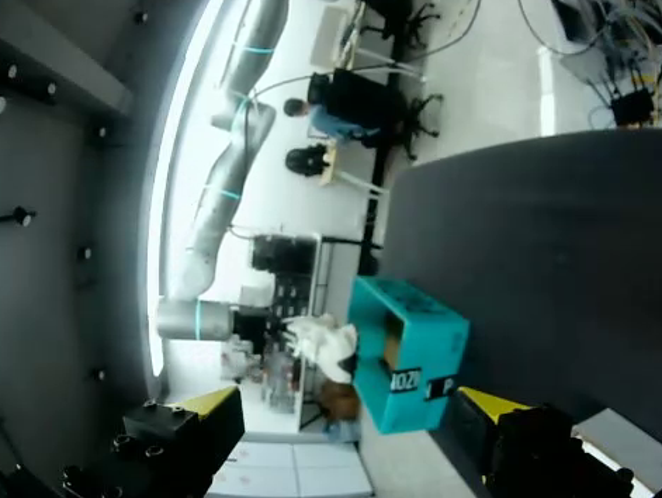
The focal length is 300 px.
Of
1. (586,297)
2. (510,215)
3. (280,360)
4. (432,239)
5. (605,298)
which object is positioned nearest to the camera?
(605,298)

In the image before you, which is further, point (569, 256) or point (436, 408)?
point (436, 408)

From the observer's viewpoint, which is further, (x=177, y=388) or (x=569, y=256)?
(x=177, y=388)

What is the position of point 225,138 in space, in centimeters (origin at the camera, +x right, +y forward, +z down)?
(-120.2, 307.4, -127.3)

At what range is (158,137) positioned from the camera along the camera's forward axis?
247.5cm

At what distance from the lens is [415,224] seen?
0.892m

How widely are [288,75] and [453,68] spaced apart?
1.968 m

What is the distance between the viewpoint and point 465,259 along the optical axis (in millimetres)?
617

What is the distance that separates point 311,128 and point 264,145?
56.5cm

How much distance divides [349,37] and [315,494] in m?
4.915

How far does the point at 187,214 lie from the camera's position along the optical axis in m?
3.093

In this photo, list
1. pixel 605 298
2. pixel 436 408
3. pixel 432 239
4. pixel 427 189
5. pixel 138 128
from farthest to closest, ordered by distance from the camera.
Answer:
pixel 138 128 > pixel 427 189 > pixel 432 239 > pixel 436 408 > pixel 605 298

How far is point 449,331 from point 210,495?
3030 mm

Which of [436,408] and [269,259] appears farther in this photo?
[269,259]

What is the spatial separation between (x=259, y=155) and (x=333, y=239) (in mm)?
1278

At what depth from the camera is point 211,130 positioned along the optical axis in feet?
9.926

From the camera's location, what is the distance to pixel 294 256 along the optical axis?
117.85 inches

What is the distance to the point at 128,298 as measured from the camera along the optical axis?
2831mm

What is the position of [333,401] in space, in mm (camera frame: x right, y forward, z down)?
(13, 3197, 1805)

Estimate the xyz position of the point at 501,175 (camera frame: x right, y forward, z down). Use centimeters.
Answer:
(34.3, 52.5, -16.1)

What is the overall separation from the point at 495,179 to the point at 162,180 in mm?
3071

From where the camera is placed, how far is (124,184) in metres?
2.639

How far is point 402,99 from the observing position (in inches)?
90.08
